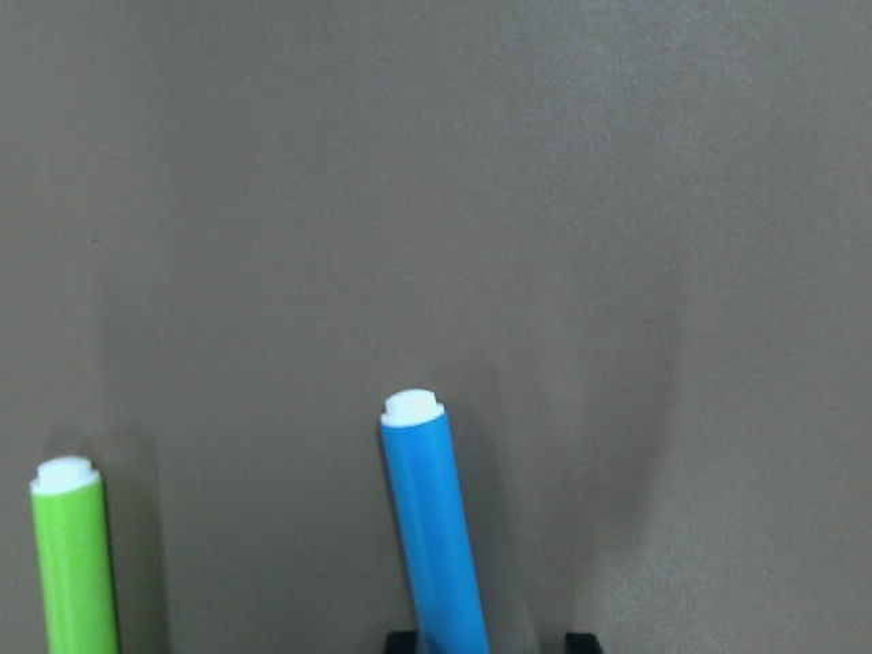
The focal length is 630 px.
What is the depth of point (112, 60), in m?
0.156
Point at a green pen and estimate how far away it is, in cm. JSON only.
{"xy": [68, 487], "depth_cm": 15.3}
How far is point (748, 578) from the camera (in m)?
0.157
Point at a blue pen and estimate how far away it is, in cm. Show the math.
Location: (416, 435)
Endpoints: (401, 530), (464, 518)
Size in pixels = √((464 − 401)² + (530 − 518)²) = 64 px
Physical size ≈ 1.5 cm
Depth = focal length × physical size / size in pixels = 630 × 1.5 / 64 = 14.8 cm
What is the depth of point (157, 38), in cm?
15.5
